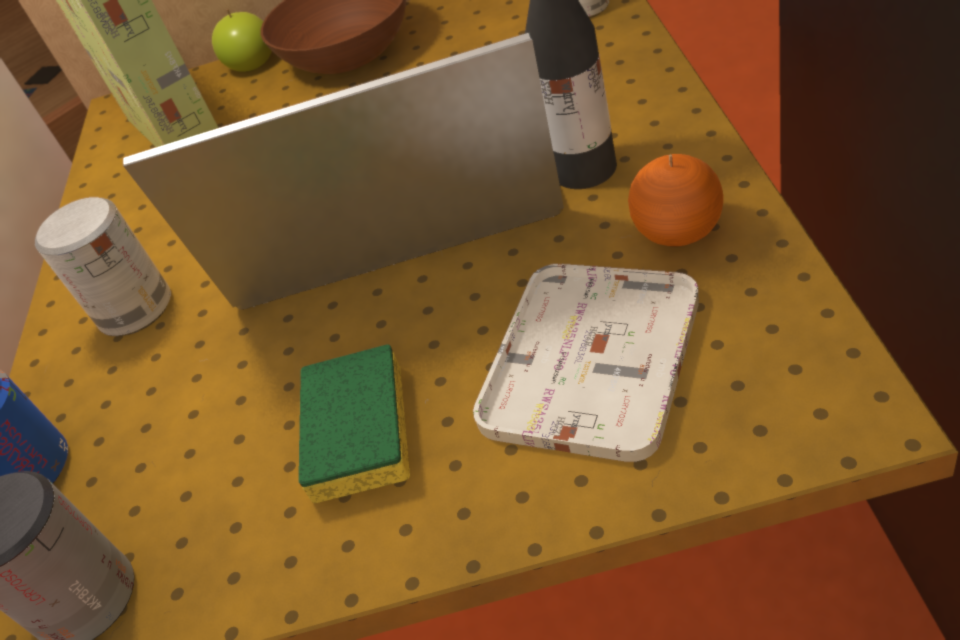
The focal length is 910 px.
> How far would I have to move to get from the point at (497, 156) to the laptop at (361, 175) in a straight line?
[A] 435 mm
[B] 110 mm
[C] 55 mm
[D] 219 mm
[B] 110 mm
> How much is the distance from the tray at (590, 361) to the point at (464, 218)?
[A] 186 mm
[B] 103 mm
[C] 31 mm
[D] 57 mm
[A] 186 mm
> Say the depth of the laptop at (361, 175).
[A] 2572 mm
[B] 718 mm
[C] 1359 mm
[B] 718 mm
